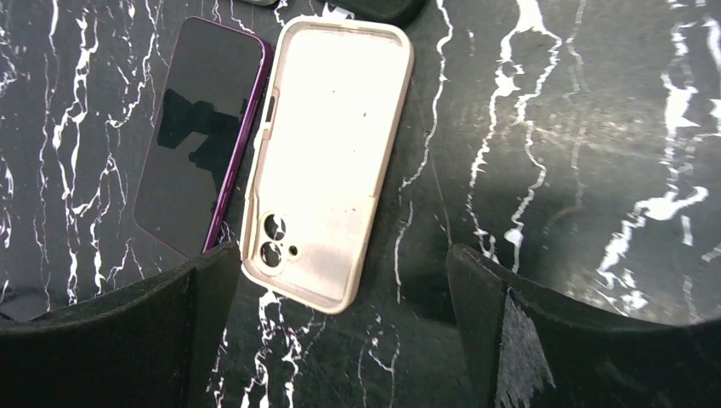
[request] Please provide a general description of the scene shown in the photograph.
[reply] A light-coloured phone case and a dark-screened smartphone lie next to each other on a dark surface with white, marble-like veins. Two black gripper fingers extend into view along the lower edge, and other dark objects are partly visible at the top.
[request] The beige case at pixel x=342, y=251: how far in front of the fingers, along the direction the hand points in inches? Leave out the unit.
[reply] 1
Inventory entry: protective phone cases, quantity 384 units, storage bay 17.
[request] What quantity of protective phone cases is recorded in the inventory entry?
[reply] 384 units
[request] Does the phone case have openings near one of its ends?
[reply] Yes, the case has round openings near one end.
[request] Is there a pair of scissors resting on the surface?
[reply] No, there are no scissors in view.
